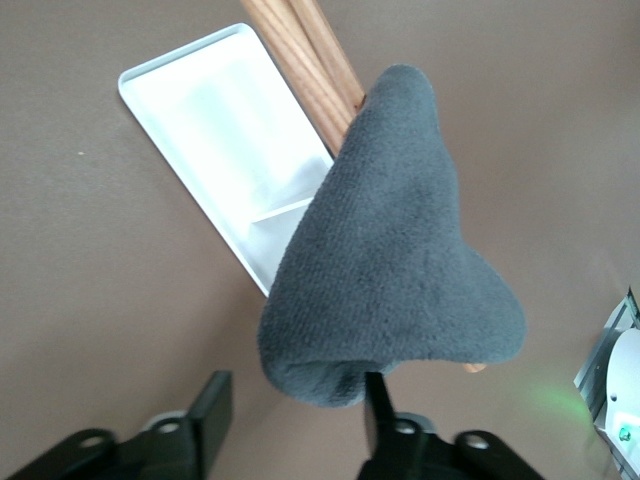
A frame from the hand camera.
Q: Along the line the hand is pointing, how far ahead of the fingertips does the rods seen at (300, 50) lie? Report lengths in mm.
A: 44 millimetres
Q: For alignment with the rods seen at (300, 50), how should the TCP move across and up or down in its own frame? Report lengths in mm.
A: 1 millimetre to the left, then 157 millimetres up
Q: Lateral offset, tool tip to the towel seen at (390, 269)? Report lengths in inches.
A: 1.4 inches to the right
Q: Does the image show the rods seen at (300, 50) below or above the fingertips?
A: above
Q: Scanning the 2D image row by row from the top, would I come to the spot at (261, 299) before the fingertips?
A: yes
